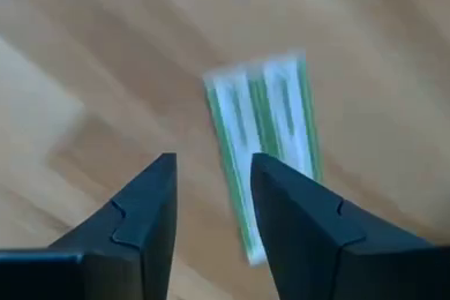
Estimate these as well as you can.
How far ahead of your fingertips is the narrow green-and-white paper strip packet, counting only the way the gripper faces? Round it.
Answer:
About 5 centimeters.
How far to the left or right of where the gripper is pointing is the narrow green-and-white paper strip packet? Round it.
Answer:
2 centimeters to the right.
